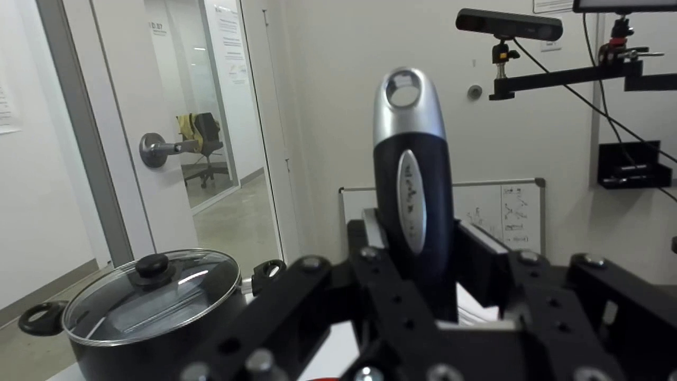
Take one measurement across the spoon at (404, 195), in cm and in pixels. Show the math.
Actual span ≈ 2.8 cm
Edges: (377, 198), (451, 192)
Span in pixels = √((451 - 377)² + (198 - 192)²) = 74 px
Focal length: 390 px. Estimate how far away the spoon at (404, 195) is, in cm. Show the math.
Distance from the camera = focal length · actual span / span in pixels = 390 · 2.8 / 74 = 14.8 cm
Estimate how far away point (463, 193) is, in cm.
181.2
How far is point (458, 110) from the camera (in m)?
1.74
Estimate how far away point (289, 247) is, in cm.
198.6
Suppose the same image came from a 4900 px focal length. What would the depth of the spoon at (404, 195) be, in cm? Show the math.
Distance from the camera = focal length · actual span / span in pixels = 4900 · 2.8 / 74 = 185.4 cm
